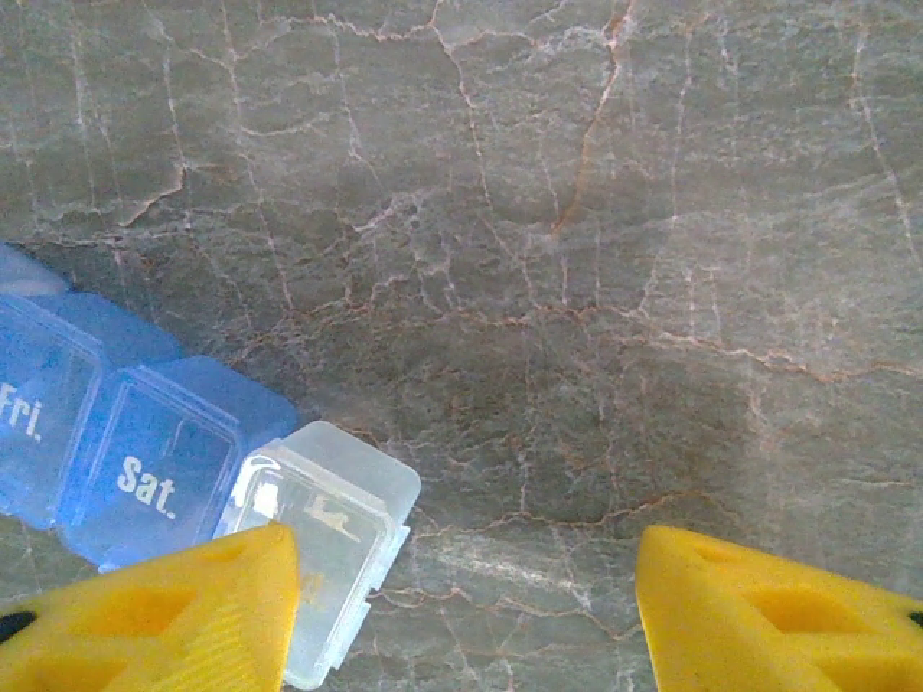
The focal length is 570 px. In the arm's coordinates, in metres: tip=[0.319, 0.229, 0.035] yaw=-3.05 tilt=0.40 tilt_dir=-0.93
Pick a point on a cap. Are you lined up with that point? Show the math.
Cap: pixel (178, 424)
Going straight down, the gripper lands at: (489, 507)
Gap right in the picture ≈ -0.049 m
Gap up in the picture ≈ 0.021 m
Picture right, in the arm's axes = (cos(yaw), sin(yaw)) = (cos(-3.05), sin(-3.05)) = (-0.996, -0.091)
Picture up, in the arm's axes = (-sin(yaw), cos(yaw)) = (0.091, -0.996)
Move = gap right · picture right + gap up · picture up = -0.049 · (-0.996, -0.091) + 0.021 · (0.091, -0.996) = (0.051, -0.016) m
New position = tip + move = (0.319, 0.229) + (0.051, -0.016) = (0.370, 0.213) m
Length of the move = √(0.051² + (-0.016)²) = 0.053 m
Lined up (within 0.02 m)? 0.053 ≥ 0.02, so no
